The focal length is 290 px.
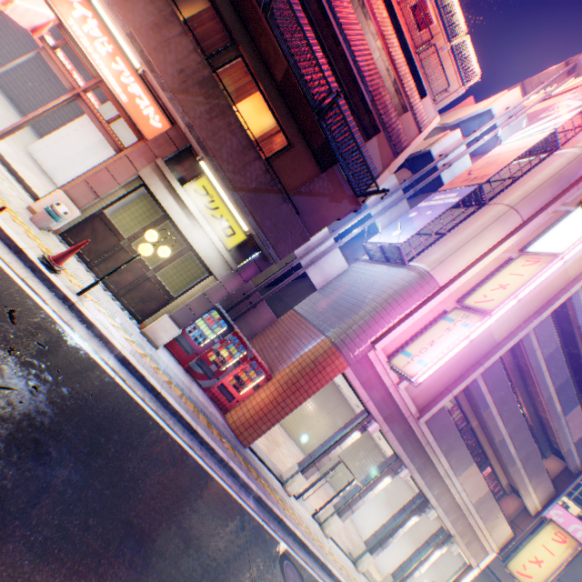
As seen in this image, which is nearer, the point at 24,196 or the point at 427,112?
the point at 24,196

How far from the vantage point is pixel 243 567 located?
583 cm

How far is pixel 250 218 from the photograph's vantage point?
771 cm

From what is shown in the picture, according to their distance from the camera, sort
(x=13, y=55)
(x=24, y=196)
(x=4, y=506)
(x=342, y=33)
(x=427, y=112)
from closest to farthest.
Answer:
(x=4, y=506) → (x=24, y=196) → (x=342, y=33) → (x=13, y=55) → (x=427, y=112)

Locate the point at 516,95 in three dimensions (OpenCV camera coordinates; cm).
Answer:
(1265, -1102, 1636)

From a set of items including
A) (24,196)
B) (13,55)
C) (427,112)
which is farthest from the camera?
(427,112)

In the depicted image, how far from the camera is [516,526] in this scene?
15.1 m

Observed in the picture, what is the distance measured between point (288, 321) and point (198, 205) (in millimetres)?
7179

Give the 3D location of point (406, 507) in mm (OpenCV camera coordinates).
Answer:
(5250, 9899, 13281)

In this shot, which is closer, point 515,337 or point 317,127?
point 317,127

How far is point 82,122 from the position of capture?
32.2 ft

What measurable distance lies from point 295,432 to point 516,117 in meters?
22.7

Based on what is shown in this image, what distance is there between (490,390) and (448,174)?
11.3m

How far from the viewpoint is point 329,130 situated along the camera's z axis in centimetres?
757

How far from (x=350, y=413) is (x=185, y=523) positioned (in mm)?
16620

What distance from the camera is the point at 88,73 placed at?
11945mm

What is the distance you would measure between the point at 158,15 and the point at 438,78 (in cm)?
1594

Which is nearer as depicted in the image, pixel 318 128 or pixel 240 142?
pixel 240 142

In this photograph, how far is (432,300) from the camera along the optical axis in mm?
10578

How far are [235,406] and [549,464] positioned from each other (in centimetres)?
1874

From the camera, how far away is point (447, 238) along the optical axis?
1184cm

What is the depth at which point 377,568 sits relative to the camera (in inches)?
653

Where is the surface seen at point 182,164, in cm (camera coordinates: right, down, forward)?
(-298, -348, 798)
